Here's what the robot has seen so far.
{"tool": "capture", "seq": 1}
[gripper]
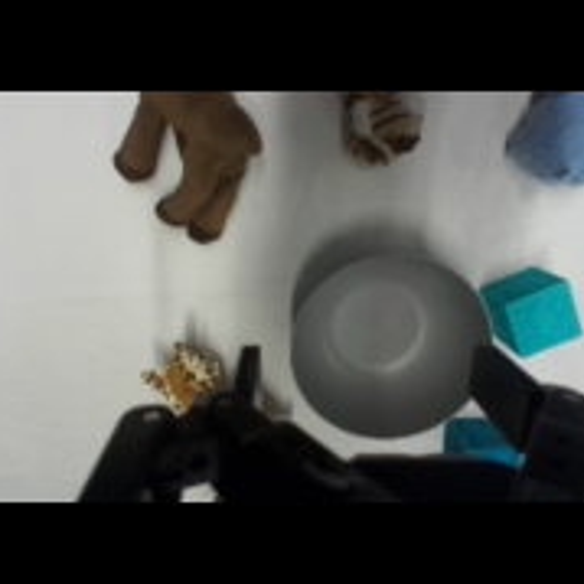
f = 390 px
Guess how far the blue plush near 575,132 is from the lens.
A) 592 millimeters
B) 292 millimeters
B
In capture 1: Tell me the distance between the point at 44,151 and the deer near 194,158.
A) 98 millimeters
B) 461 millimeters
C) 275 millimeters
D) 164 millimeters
D
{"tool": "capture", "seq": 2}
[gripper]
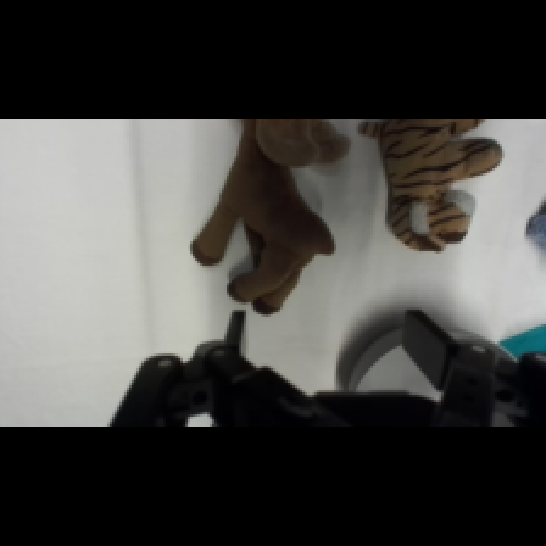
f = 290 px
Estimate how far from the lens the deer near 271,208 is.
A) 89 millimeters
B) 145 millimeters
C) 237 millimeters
C
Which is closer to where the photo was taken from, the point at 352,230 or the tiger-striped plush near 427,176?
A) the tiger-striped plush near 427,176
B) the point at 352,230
A
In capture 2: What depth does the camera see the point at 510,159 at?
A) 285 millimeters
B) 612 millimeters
A
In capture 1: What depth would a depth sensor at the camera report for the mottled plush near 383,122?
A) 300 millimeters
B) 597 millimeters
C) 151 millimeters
A
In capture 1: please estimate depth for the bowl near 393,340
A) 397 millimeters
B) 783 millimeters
A
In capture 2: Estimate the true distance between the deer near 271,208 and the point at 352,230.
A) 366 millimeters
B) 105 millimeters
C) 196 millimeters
B
